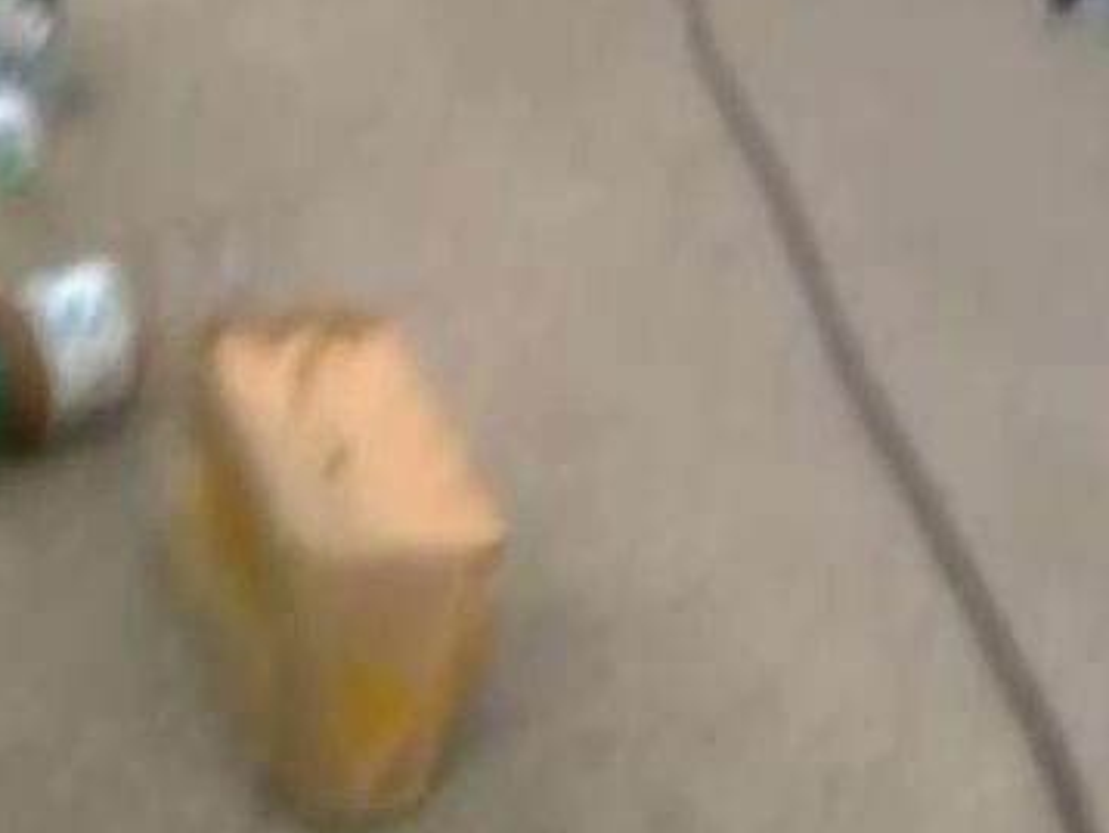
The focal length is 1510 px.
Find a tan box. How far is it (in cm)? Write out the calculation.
Position in the image: (329, 503)
Edge pixels: (200, 613), (488, 499)
Size in the image = √((488 - 200)² + (613 - 499)²) = 310 px
Physical size ≈ 11.8 cm
Depth = focal length · physical size / size in the image = 1510 · 11.8 / 310 = 57.5 cm
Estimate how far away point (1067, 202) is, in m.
1.199
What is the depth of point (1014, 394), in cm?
92.7
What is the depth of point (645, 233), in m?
0.978
